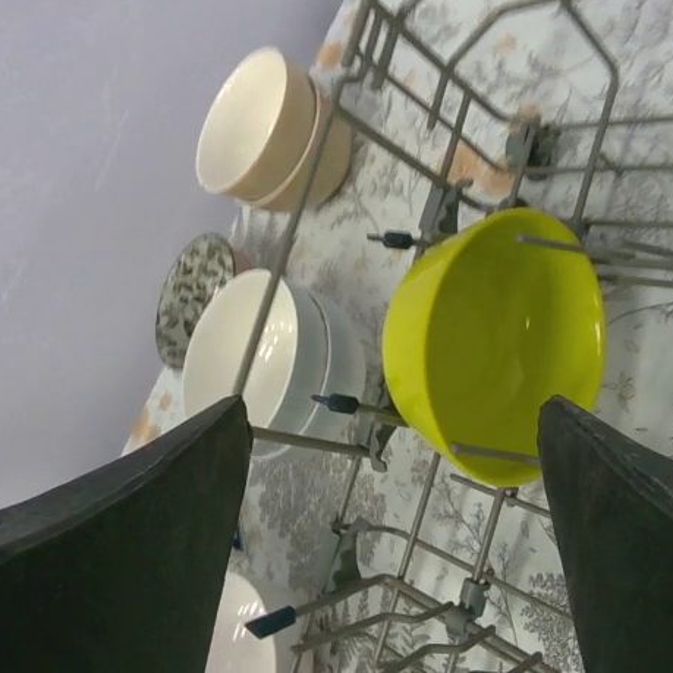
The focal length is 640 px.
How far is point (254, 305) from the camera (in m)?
0.42
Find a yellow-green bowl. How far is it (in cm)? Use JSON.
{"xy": [496, 317], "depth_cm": 28.5}
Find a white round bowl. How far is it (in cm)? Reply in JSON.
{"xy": [263, 112], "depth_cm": 47.0}
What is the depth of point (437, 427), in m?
0.23
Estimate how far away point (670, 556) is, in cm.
7.4
